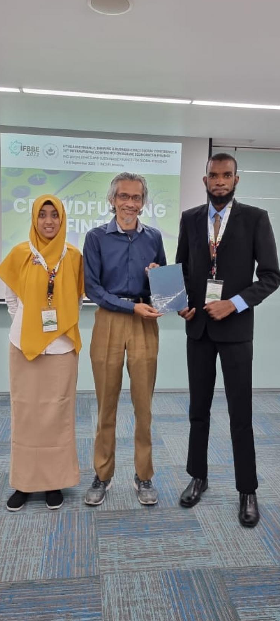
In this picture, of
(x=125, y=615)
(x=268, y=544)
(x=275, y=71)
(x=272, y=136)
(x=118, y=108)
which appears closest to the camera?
(x=125, y=615)

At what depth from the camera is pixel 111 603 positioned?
1.72 meters

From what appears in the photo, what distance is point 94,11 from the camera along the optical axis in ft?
6.57

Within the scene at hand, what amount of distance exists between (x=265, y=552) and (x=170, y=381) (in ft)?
8.59

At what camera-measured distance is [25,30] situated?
221cm

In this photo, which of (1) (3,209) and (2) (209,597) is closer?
(2) (209,597)

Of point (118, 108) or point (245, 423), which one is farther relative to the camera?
point (118, 108)

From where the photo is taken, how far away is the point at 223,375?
7.42ft

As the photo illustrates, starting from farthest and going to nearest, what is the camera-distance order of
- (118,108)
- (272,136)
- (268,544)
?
(272,136)
(118,108)
(268,544)

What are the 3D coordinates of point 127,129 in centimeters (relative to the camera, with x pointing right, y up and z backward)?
(-11, 160, -403)

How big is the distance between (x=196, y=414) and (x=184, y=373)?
7.52 ft

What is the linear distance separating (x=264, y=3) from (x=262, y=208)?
283 cm

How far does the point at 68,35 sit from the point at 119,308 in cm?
138

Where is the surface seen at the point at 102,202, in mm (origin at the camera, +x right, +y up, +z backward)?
(-352, 1023, -4307)

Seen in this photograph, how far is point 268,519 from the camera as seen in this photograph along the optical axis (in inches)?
91.2

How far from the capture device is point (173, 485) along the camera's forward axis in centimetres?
265

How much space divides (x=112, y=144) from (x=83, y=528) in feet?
10.7

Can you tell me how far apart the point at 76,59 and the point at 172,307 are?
1.52 m

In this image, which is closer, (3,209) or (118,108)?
(118,108)

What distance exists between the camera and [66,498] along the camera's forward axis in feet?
8.09

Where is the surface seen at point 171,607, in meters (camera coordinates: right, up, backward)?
(0.12, -1.10, -1.70)

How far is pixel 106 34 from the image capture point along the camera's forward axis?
2.24m

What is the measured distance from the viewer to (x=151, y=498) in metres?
2.39
